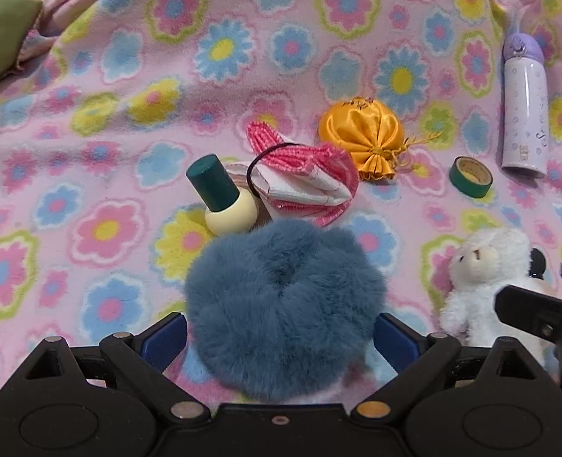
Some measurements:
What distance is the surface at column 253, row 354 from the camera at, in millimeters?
127 millimeters
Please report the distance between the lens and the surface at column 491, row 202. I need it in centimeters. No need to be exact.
27 centimeters
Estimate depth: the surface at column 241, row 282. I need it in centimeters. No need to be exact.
14 centimeters
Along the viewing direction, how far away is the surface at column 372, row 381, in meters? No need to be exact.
0.15 meters
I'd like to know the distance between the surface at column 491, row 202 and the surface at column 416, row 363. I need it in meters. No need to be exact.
0.27 meters
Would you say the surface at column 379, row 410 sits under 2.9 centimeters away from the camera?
No
